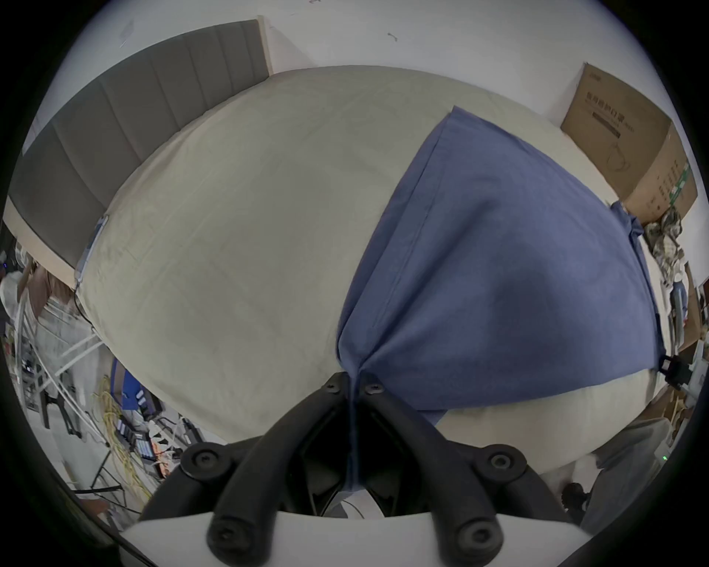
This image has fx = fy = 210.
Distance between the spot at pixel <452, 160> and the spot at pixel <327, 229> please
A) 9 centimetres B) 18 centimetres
B
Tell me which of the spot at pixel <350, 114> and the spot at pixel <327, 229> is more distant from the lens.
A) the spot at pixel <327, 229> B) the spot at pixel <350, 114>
B
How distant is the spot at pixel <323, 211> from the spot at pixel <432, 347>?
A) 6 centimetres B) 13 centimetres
B
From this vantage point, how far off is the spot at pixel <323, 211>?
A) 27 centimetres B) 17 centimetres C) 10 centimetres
B
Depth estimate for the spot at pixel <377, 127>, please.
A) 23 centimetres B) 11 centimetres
A
